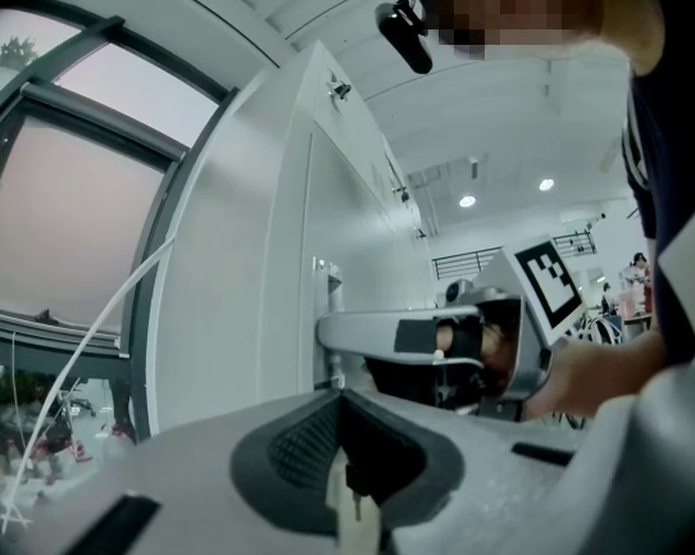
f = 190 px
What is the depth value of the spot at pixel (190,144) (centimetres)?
62.3
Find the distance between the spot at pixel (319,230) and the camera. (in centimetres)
16.6
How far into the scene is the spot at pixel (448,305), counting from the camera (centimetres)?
16.0
